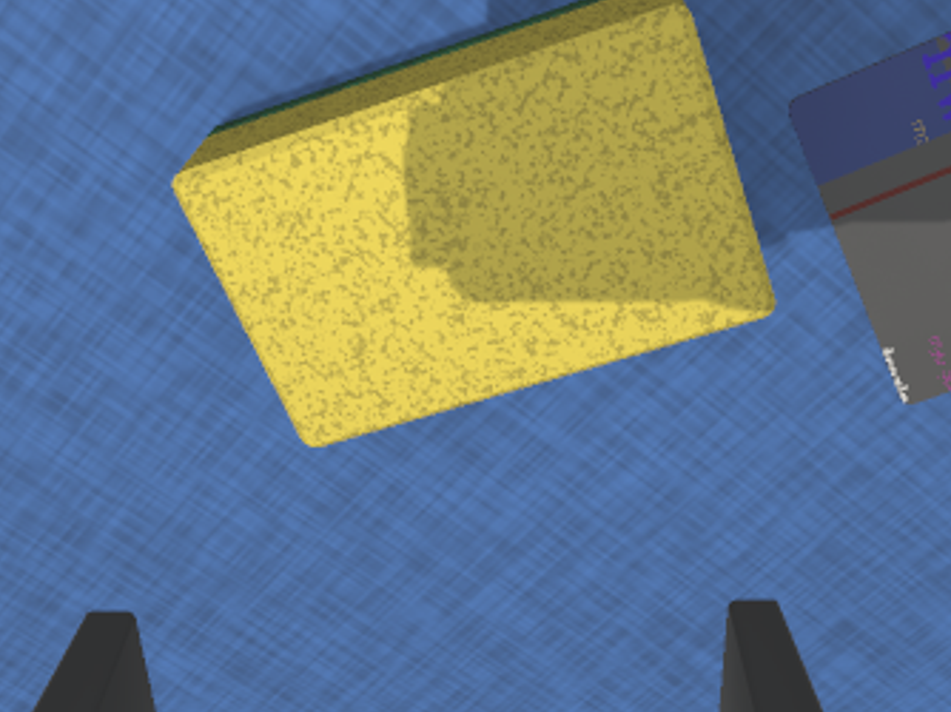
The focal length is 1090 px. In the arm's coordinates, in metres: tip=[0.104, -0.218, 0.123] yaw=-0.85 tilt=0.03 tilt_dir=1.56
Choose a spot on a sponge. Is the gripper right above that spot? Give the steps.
Sponge: at (482, 215)
Going straight down, the gripper lands at: (474, 276)
Offset right in the image ≈ 0.002 m
Offset up in the image ≈ 0.014 m
Image right, in the arm's axes = (cos(yaw), sin(yaw)) = (cos(-0.85), sin(-0.85)) = (0.660, -0.751)
Image up, in the arm's axes = (-sin(yaw), cos(yaw)) = (0.751, 0.660)
Move = offset right × image right + offset up × image up = 0.002 × (0.660, -0.751) + 0.014 × (0.751, 0.660) = (0.012, 0.008) m
Goal = tip + move = (0.104, -0.218) + (0.012, 0.008) = (0.116, -0.210) m
Distance to move = √(0.012² + 0.008²) = 0.014 m
Lined up (within 0.02 m)? 0.014 < 0.02, so yes
